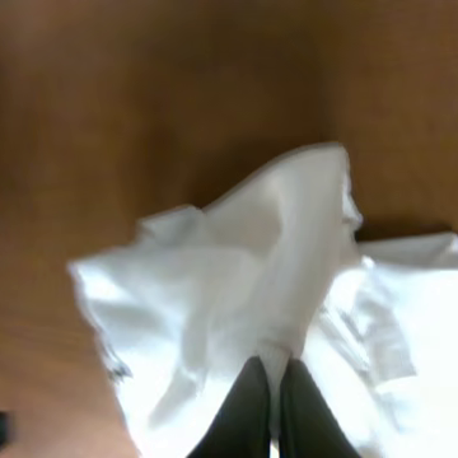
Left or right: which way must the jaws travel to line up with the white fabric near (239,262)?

left

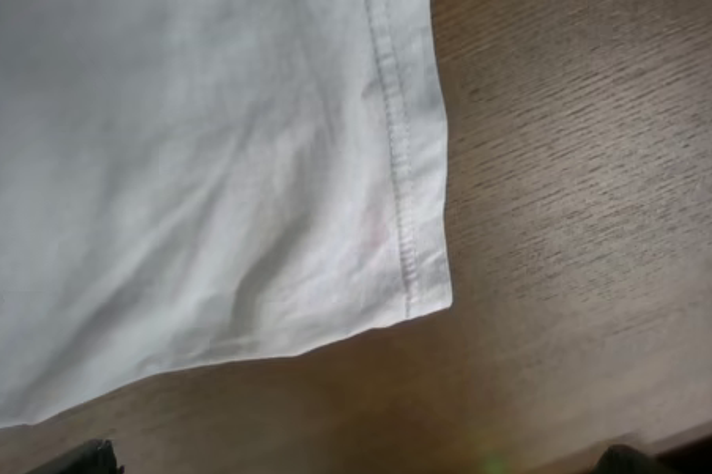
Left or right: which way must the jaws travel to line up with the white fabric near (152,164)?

left

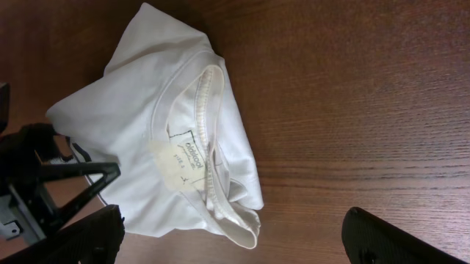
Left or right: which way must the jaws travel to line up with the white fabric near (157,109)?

left

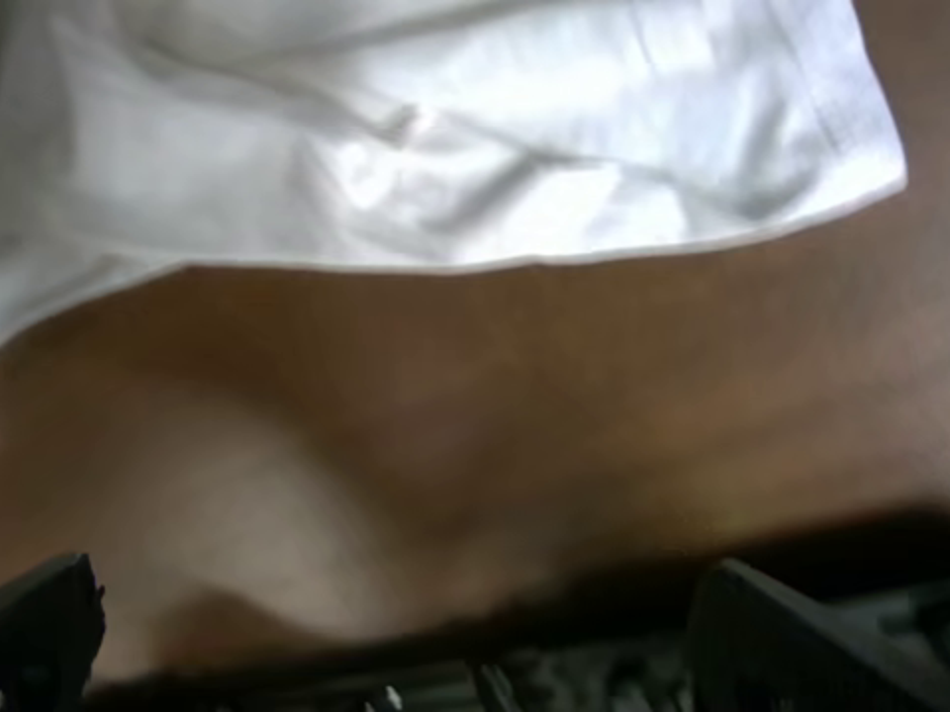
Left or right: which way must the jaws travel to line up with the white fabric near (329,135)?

left

